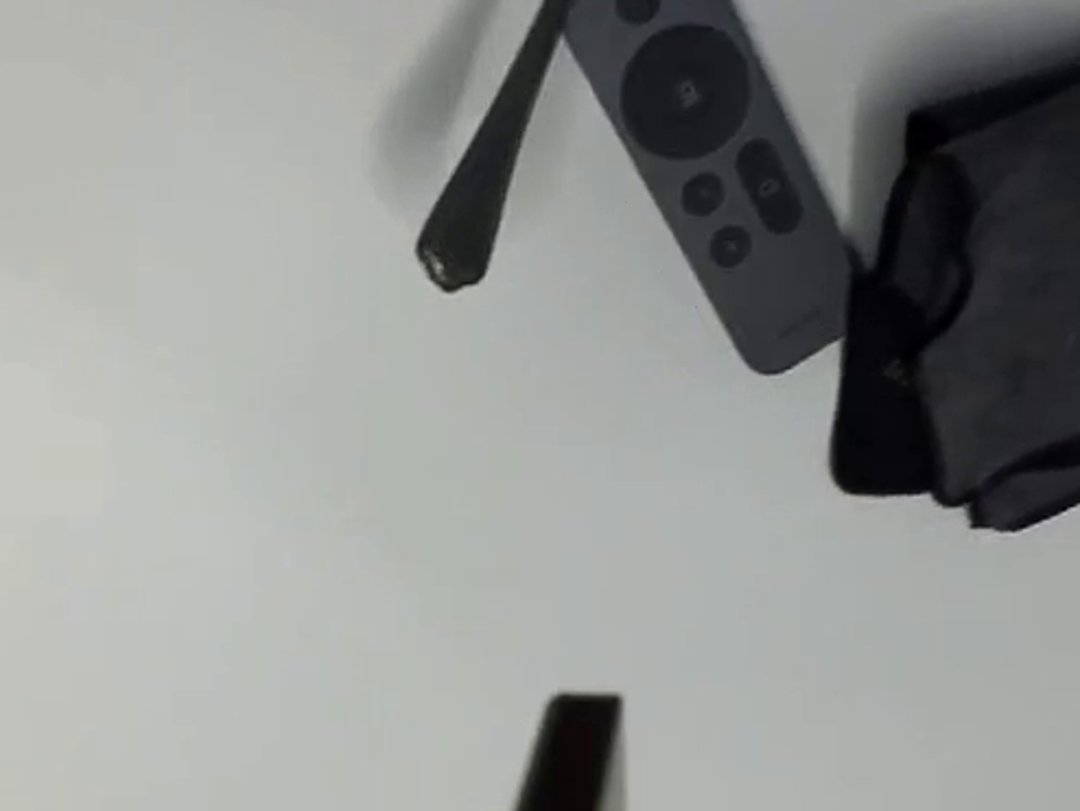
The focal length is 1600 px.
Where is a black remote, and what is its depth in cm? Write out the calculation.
Location: (659, 40)
Opposite edges: (651, 192), (785, 117)
Span in pixels = √((785 - 651)² + (192 - 117)²) = 154 px
True span ≈ 4.6 cm
Distance from the camera = focal length · true span / span in pixels = 1600 · 4.6 / 154 = 47.8 cm
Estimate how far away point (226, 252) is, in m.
0.454
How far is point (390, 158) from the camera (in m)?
0.455
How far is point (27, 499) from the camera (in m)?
0.474
